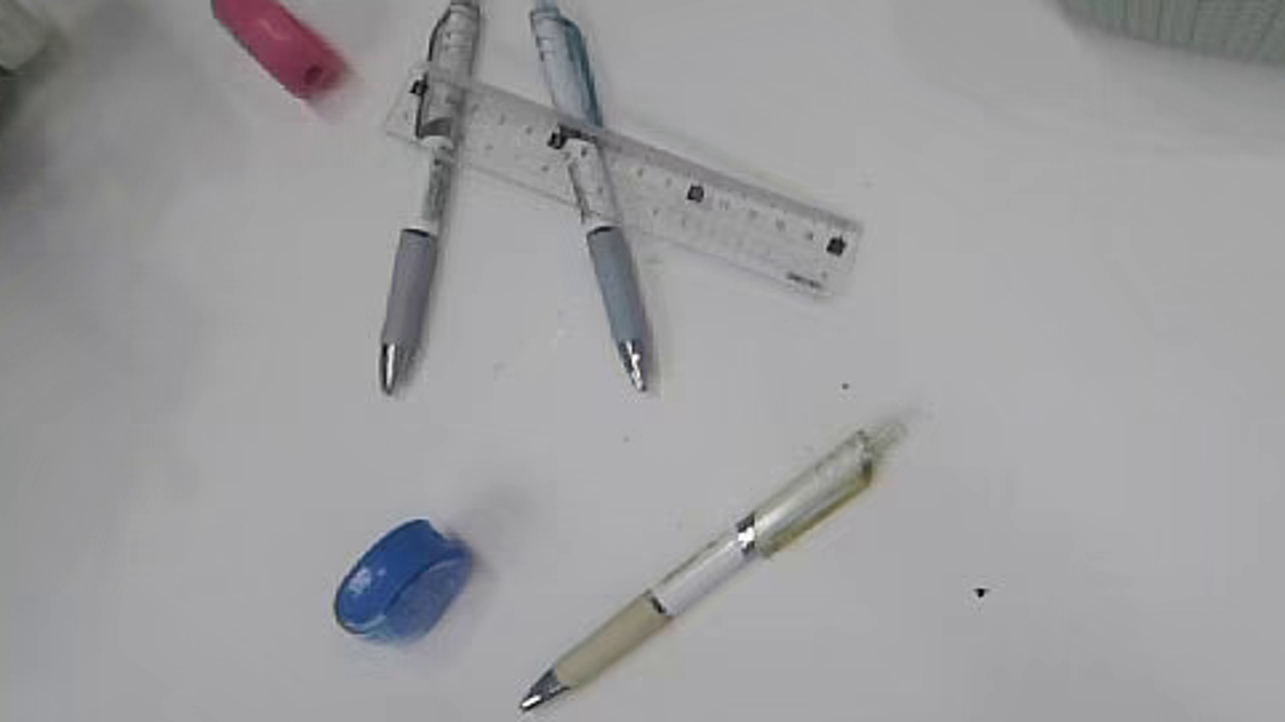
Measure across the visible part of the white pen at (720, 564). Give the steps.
Real size ≈ 15.0 cm
Opposite edges: (528, 710), (900, 429)
Size in the image = √((900 − 528)² + (710 − 429)²) = 466 px
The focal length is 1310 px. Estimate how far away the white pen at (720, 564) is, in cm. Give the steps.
Depth = focal length × real size / size in the image = 1310 × 15.0 / 466 = 42.2 cm
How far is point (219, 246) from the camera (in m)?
0.464
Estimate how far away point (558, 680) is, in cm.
41.6
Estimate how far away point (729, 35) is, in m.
0.450
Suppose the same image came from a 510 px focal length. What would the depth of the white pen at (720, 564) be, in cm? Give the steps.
Depth = focal length × real size / size in the image = 510 × 15.0 / 466 = 16.4 cm
